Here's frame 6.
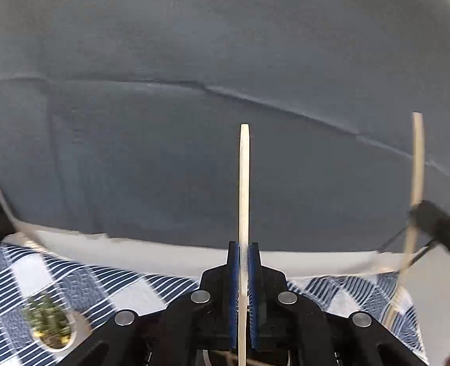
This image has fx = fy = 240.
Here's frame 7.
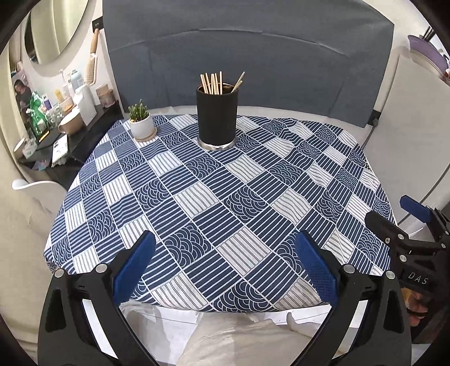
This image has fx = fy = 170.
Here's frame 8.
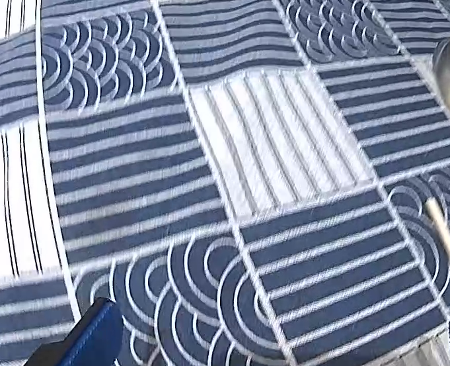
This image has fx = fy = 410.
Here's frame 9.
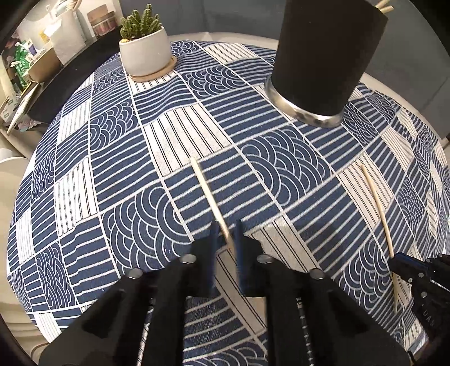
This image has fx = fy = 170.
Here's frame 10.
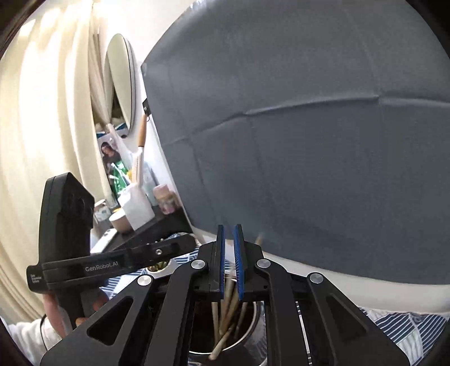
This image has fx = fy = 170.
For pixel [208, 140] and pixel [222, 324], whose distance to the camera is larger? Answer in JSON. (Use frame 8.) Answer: {"result": "pixel [208, 140]"}
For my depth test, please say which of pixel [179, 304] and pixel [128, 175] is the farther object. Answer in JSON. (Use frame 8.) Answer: {"result": "pixel [128, 175]"}
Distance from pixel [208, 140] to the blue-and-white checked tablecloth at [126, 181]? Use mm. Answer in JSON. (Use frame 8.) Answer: {"result_mm": 42}
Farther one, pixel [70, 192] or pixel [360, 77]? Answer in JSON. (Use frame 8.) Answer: {"result": "pixel [360, 77]"}
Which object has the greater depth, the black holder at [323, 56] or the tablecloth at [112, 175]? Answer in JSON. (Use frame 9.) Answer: {"result": "tablecloth"}
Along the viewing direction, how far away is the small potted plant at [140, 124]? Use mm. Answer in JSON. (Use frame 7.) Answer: {"result_mm": 449}
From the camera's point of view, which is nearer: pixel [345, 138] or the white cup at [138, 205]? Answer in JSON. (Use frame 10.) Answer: {"result": "pixel [345, 138]"}
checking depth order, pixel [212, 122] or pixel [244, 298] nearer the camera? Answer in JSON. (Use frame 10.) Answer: {"result": "pixel [244, 298]"}
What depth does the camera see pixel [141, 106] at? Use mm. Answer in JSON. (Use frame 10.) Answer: {"result_mm": 548}
